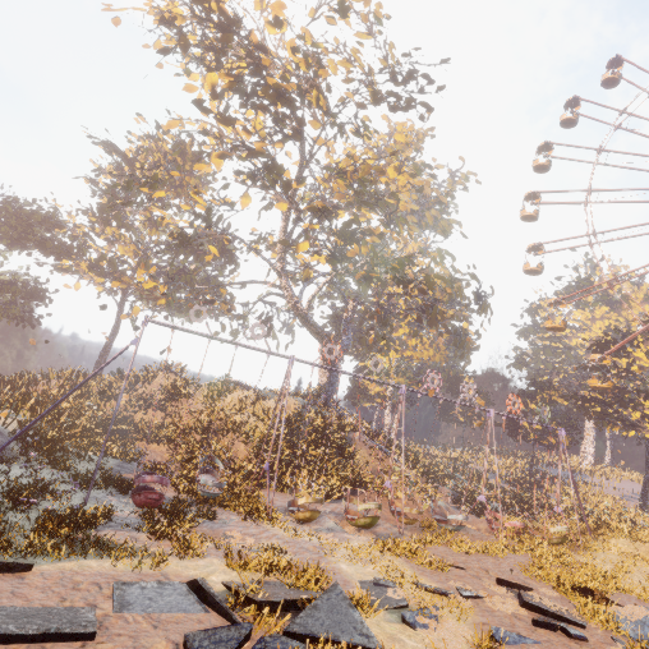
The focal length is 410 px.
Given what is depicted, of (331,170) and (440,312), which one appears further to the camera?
(440,312)

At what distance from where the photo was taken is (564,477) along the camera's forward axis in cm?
5428

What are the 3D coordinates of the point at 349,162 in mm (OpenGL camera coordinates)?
(1651, 10646, -26310)

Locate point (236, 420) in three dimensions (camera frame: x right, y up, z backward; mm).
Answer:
(-5158, -5644, -24578)

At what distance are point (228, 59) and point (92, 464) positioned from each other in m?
21.4

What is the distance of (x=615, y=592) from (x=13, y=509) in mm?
19473

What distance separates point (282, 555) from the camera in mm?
12160

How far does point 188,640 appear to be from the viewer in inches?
272

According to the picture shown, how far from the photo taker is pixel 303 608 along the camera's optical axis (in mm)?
8918

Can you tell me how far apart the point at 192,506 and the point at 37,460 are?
21.2ft

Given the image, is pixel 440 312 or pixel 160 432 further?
pixel 440 312

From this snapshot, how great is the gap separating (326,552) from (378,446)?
1621 centimetres

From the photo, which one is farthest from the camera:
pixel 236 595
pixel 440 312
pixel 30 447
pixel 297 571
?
pixel 440 312

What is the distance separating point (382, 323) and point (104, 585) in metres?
39.1

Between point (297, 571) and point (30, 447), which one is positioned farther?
point (30, 447)

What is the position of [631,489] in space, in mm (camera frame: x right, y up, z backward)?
(38916, -20797, -52101)

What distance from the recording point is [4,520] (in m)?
10.3

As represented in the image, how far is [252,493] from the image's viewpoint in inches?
689

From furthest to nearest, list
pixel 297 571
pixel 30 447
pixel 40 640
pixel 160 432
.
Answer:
pixel 160 432 → pixel 30 447 → pixel 297 571 → pixel 40 640

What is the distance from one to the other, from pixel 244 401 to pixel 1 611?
21.4m

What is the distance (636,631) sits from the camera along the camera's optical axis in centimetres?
1162

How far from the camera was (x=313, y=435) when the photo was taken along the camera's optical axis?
2446cm

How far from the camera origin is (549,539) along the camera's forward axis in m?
21.7
